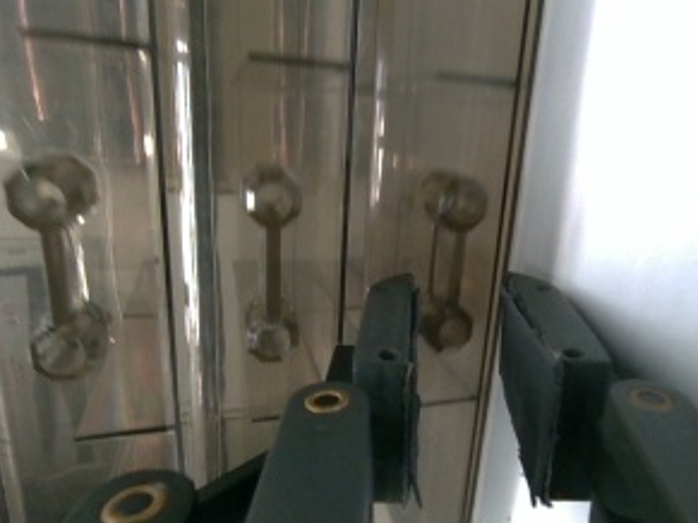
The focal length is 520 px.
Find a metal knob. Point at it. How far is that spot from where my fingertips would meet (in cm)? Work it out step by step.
Where the fingertips would meet: at (450, 322), depth ≈ 11.4 cm
Metal knob: at (51, 188), depth ≈ 7.0 cm
Forward = object depth - fingertip depth = 7.0 - 11.4 = -4.4 cm
Right of the fingertips ≈ -5.8 cm
Down from the fingertips ≈ -2.1 cm
Straight-line distance = √(forward² + right² + down²) = √((-4.4)² + (-5.8)² + (-2.1)²) = 7.6 cm
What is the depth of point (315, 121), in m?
0.081
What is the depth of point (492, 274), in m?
0.098
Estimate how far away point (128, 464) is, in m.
0.089
